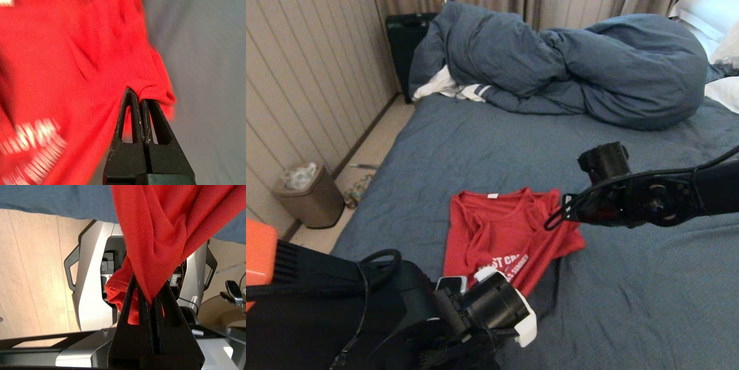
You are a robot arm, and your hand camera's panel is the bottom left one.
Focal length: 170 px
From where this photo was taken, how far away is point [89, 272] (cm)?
It's 62.4 centimeters away.

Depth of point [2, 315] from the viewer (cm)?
The camera is 112.2 centimeters from point [2, 315].

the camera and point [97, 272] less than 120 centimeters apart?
yes

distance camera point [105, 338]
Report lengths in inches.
Close to 11.1 inches.

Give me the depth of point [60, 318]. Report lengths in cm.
About 113.7 centimeters from the camera.

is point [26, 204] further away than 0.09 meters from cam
yes

